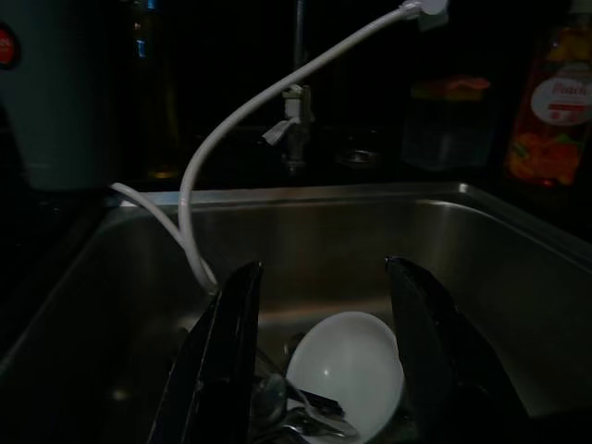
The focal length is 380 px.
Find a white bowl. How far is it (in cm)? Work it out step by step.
Position in the image: (346, 361)
Endpoints: (314, 327), (393, 412)
Span in the image = √((393 - 314)² + (412 - 327)²) = 116 px
Physical span ≈ 14.2 cm
Depth = focal length · physical span / span in the image = 380 · 14.2 / 116 = 46.5 cm
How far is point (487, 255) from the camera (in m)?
0.487
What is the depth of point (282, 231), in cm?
52.6
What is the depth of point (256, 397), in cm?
43.2
